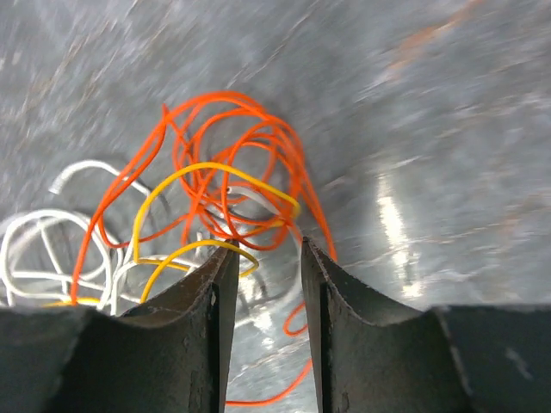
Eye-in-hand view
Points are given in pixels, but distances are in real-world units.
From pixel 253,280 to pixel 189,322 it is 107 millimetres.
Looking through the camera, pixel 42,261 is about 197 millimetres away.
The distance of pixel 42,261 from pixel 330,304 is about 188 millimetres.
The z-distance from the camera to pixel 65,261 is 193 millimetres.
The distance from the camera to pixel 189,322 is 67 millimetres.
